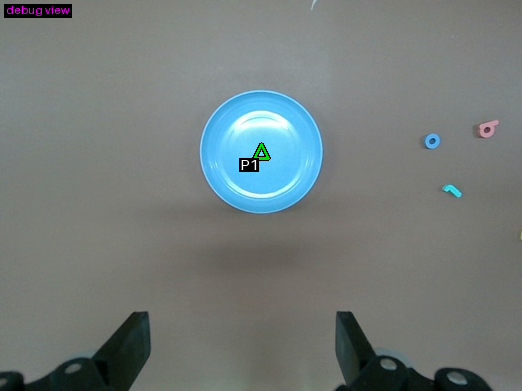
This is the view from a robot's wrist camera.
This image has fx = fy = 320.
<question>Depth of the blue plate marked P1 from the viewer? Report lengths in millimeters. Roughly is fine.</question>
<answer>528 mm.</answer>
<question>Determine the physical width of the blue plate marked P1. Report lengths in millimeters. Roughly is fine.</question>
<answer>198 mm.</answer>
